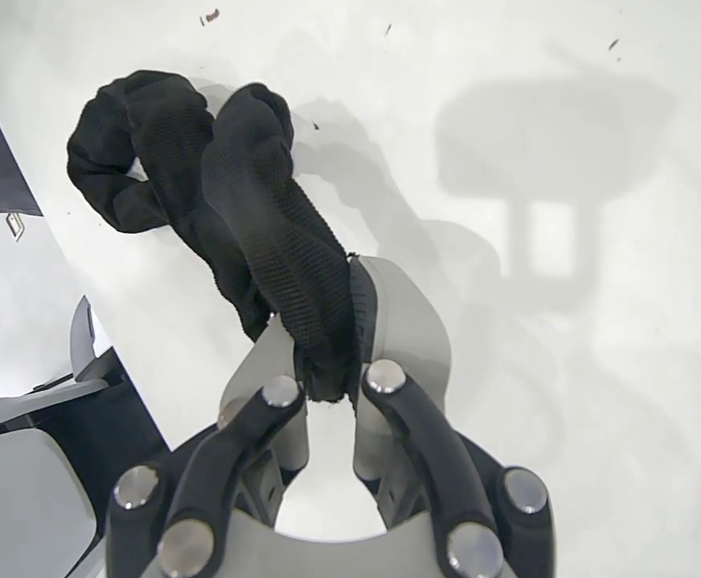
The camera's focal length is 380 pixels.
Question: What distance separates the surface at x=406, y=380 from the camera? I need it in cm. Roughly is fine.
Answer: 8cm

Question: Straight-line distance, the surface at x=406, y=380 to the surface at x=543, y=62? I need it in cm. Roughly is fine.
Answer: 12cm

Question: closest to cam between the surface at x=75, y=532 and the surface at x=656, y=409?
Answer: The surface at x=656, y=409

